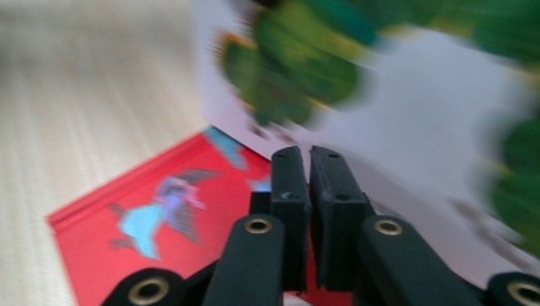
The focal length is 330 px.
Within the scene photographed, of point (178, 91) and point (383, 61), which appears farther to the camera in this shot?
point (178, 91)

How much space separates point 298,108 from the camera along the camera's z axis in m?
0.11

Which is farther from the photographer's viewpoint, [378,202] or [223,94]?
[223,94]

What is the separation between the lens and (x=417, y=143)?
8.7 cm

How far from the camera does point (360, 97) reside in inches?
3.65

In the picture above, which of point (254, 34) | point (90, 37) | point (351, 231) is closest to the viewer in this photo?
point (351, 231)

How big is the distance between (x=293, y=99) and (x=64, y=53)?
174 millimetres

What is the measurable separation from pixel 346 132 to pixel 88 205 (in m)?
0.10

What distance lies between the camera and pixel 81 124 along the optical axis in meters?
0.17

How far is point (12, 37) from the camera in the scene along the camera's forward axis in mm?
222

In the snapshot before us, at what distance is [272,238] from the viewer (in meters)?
0.06

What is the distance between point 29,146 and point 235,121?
0.11 meters

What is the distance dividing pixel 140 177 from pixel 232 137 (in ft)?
0.14

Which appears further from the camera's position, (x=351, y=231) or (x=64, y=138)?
(x=64, y=138)

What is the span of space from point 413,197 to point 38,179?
158 mm

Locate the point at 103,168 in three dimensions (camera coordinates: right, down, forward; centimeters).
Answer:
(-7.7, 0.7, 15.2)

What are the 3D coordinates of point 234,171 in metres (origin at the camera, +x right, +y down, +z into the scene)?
(-0.015, 0.008, 0.138)

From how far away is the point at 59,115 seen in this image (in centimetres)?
17.5

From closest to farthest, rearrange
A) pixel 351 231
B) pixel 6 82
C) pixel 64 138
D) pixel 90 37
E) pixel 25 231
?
pixel 351 231 → pixel 25 231 → pixel 64 138 → pixel 6 82 → pixel 90 37

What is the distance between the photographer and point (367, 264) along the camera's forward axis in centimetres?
6.1

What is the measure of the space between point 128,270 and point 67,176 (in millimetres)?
64

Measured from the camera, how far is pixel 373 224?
0.07 metres

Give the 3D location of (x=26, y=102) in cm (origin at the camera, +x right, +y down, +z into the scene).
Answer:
(-13.6, -2.8, 18.3)
